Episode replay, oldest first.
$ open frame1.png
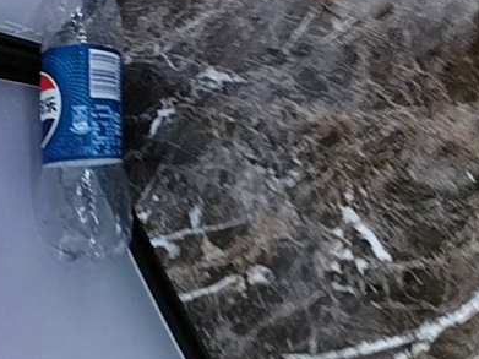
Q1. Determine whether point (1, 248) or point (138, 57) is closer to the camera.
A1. point (1, 248)

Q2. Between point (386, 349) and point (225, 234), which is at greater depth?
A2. point (225, 234)

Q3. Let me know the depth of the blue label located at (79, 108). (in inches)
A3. approx. 9.8 in

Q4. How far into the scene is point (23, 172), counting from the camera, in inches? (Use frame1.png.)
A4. approx. 11.2 in

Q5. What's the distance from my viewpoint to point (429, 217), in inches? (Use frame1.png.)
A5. approx. 8.6 in

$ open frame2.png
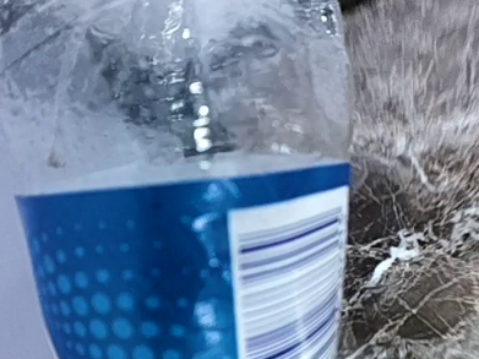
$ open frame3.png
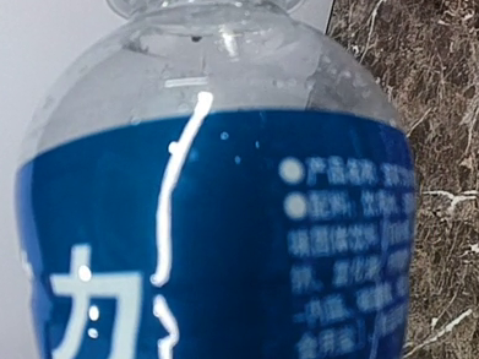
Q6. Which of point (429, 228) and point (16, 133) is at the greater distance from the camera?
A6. point (16, 133)

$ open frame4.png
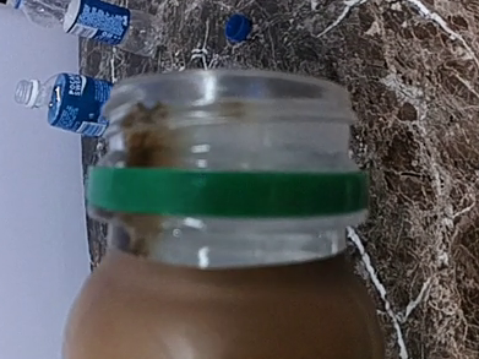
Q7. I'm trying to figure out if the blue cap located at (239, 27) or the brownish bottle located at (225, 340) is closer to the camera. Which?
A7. the brownish bottle

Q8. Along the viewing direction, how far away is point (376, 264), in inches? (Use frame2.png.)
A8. approx. 6.9 in

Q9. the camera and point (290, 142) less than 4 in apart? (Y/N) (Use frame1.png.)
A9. N

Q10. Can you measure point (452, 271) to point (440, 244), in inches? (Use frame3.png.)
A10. approx. 1.3 in

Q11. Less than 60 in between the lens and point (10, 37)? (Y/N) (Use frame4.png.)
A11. Y

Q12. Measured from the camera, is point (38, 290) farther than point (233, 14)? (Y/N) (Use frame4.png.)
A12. Y

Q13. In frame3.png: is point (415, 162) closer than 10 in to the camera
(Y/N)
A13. N

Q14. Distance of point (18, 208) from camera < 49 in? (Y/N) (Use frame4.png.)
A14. Y

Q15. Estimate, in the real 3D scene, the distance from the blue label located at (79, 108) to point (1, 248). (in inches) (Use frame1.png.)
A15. approx. 4.0 in

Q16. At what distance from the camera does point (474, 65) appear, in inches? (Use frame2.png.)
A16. approx. 6.4 in

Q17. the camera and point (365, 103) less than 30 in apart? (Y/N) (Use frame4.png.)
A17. Y

